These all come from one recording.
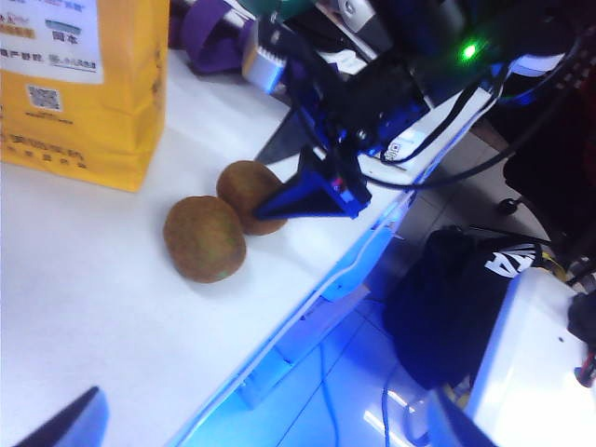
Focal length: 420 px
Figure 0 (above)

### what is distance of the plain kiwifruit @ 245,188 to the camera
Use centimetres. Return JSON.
{"estimate_cm": 35.1}

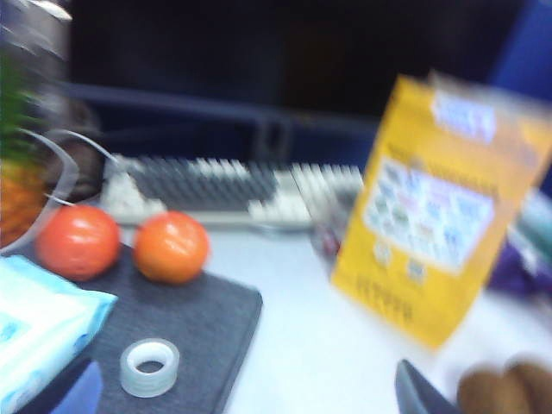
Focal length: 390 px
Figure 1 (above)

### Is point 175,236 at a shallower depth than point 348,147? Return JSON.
{"estimate": true}

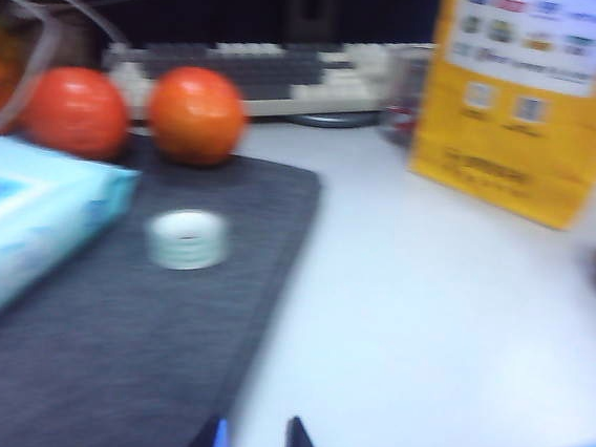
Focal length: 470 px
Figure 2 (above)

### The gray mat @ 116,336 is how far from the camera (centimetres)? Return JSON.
{"estimate_cm": 24.9}

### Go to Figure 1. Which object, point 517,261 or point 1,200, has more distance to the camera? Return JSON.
{"estimate": "point 517,261"}

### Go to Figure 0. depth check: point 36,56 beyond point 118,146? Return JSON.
{"estimate": false}

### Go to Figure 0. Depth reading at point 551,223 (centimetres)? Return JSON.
{"estimate_cm": 127.3}

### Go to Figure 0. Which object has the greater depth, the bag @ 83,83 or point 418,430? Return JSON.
{"estimate": "point 418,430"}

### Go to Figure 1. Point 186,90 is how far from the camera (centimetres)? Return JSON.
{"estimate_cm": 49.8}

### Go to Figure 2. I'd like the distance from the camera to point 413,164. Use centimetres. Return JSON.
{"estimate_cm": 48.1}

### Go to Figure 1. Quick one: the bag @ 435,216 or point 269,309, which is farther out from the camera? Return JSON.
{"estimate": "point 269,309"}

